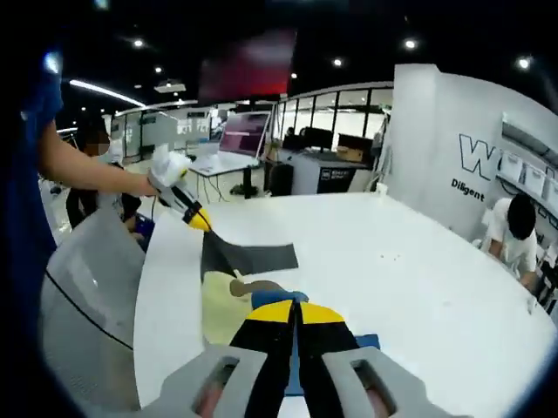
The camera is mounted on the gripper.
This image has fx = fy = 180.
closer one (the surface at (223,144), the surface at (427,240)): The surface at (427,240)
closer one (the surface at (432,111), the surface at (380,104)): The surface at (432,111)
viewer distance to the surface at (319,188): 2.4 m
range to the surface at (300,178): 2.6 m
